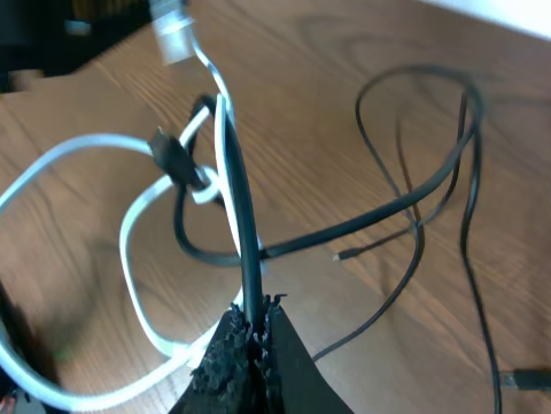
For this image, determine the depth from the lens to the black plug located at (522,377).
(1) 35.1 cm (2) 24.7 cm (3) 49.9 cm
1
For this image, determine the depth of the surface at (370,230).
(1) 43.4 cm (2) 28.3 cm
1
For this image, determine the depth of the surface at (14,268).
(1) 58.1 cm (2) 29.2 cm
1
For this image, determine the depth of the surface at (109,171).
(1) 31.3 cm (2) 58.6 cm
2
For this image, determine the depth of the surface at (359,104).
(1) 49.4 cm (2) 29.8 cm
1
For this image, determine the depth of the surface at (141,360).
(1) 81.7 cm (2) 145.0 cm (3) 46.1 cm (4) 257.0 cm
3
